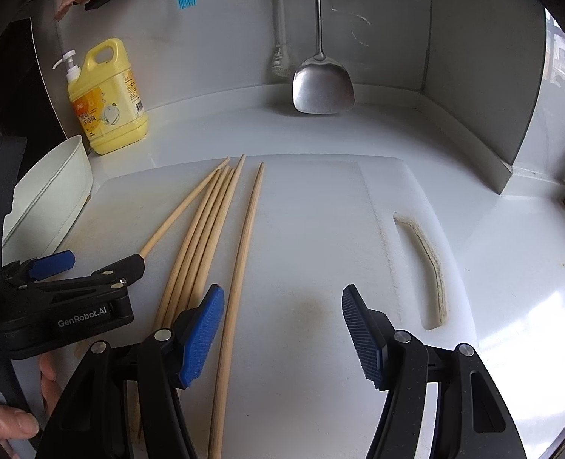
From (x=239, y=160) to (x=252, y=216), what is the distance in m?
0.090

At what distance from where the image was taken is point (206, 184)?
0.217 metres

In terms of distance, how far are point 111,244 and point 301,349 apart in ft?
0.625

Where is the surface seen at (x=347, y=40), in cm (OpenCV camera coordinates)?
(11.3, -33.2, 29.7)

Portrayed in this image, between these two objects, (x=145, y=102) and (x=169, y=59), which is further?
(x=145, y=102)

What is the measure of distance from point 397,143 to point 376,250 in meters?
0.199

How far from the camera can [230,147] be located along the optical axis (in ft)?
0.927

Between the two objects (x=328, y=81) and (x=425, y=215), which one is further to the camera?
(x=328, y=81)

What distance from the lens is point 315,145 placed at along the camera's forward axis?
0.271m

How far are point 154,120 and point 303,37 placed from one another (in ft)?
1.070

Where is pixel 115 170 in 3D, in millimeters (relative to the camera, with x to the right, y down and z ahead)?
(-268, -98, 296)

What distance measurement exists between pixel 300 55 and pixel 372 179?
281 millimetres

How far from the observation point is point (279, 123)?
32.2cm

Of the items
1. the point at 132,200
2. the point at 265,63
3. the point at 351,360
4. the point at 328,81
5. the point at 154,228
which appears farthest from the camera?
the point at 265,63

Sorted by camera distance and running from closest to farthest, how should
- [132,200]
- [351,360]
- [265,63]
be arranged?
[351,360] → [132,200] → [265,63]

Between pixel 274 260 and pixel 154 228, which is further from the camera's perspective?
pixel 154 228

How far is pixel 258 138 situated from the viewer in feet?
0.963

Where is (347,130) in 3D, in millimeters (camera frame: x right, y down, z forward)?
(91, -140, 298)

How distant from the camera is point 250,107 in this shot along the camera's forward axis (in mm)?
384

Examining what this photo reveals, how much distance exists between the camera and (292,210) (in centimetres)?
18.5

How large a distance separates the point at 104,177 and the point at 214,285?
32.7cm

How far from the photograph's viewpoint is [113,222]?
0.198 meters

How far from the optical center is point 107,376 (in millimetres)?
47
